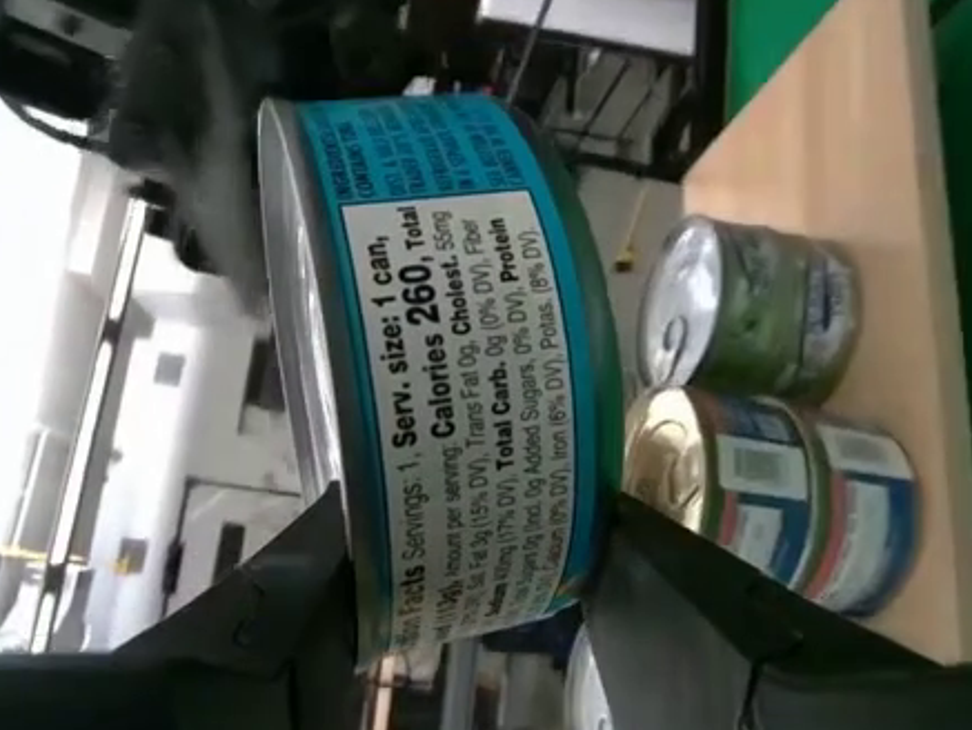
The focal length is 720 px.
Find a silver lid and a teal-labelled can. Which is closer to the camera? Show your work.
Silver lid: pixel (681, 306), depth ≈ 33.0 cm
Teal-labelled can: pixel (448, 357), depth ≈ 7.9 cm
Depths: 7.9 < 33.0
Answer: teal-labelled can
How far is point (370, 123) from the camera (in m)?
0.088
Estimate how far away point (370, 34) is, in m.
0.220
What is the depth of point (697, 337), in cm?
30.7
